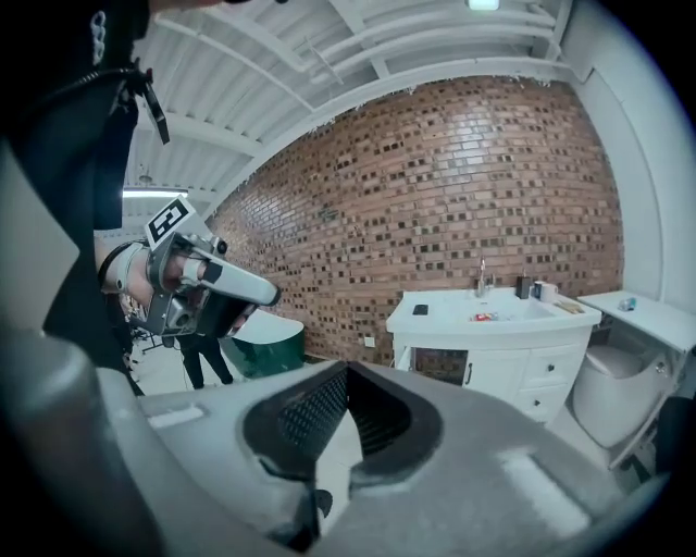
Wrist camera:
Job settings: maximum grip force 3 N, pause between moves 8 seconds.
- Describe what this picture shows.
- A wide, fisheye view past a gripper's dark jaws shows a room with a brick wall, a white sink cabinet, a white side table, and a person's arm with a gripper device on the left.
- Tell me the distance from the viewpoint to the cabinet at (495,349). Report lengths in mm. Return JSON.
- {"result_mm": 530}
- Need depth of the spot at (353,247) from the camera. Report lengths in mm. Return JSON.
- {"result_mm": 1294}
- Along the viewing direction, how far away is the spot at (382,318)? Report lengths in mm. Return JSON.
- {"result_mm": 1277}
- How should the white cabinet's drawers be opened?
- Grip the dark knob and pull the drawer straight out slowly.
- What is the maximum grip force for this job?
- The maximum grip force is 3 N.
